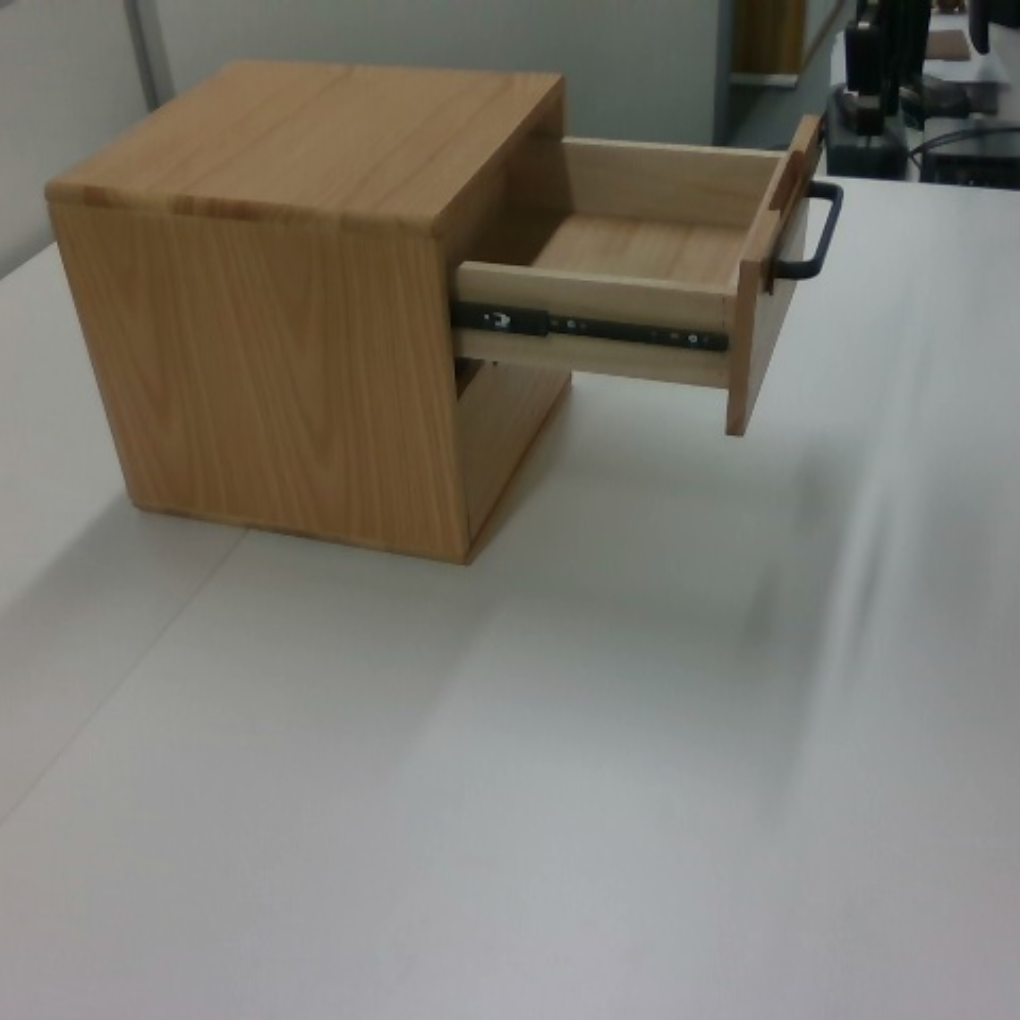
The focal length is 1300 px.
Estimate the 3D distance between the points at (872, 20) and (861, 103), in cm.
7.3
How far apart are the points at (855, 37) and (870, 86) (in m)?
0.044
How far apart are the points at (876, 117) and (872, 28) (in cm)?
8.9
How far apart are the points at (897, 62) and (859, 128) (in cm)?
7.2
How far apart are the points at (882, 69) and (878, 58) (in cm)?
3.1
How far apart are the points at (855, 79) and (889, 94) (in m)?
0.086
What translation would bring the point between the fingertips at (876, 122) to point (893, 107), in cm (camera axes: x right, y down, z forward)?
1.8, -1.6, 1.0
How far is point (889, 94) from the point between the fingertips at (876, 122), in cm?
2.9
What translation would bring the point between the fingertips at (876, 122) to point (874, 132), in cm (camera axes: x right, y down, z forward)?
-0.9, 1.6, -2.4
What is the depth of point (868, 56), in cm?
100.5
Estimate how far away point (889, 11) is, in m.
1.014
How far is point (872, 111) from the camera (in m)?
1.054
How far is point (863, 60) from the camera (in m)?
1.009
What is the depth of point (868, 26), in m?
0.990
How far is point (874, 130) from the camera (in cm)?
106.3
